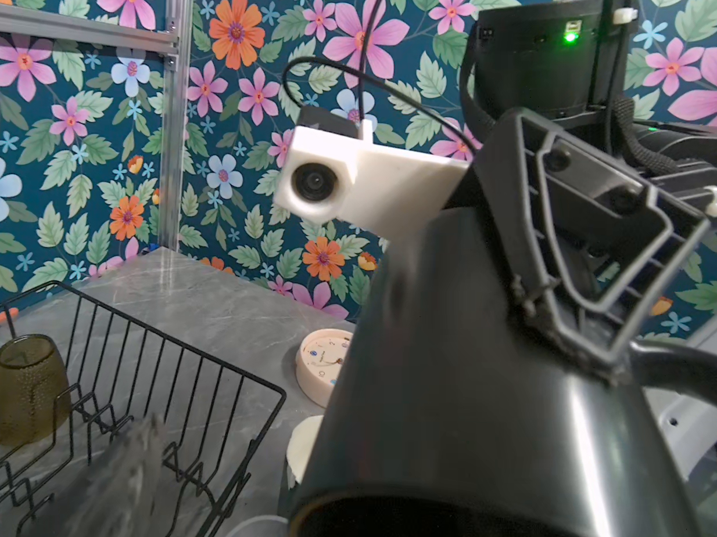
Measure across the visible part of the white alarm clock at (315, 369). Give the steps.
True size ~ 10.9 cm
Opposite edges: (306, 394), (331, 329)
Apparent size = sqrt((331 - 306)**2 + (394 - 329)**2) = 70 px
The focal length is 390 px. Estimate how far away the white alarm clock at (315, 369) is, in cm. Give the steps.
Depth = focal length * true size / apparent size = 390 * 10.9 / 70 = 60.7 cm
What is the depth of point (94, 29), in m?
0.598
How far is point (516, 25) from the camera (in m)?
0.197
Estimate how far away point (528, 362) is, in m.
0.079
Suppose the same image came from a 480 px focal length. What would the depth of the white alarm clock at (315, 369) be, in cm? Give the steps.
Depth = focal length * true size / apparent size = 480 * 10.9 / 70 = 74.7 cm
